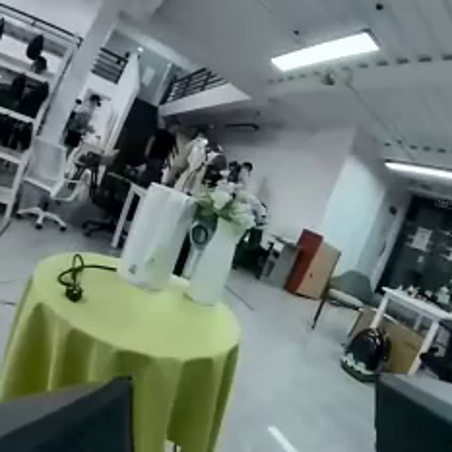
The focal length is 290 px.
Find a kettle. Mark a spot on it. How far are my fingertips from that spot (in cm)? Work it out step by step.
Where the fingertips would meet: pixel (274, 377), depth ≈ 11.0 cm
Kettle: pixel (156, 235), depth ≈ 66.2 cm
Ahead = object depth − fingertip depth = 66.2 − 11.0 = 55.2 cm
Right of the fingertips ≈ -23.8 cm
Down from the fingertips ≈ -7.2 cm
Straight-line distance = √(ahead² + right² + down²) = √(55.2² + (-23.8)² + (-7.2)²) = 60.5 cm
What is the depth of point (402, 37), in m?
2.043
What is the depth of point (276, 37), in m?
2.788
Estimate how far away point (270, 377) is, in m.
1.750
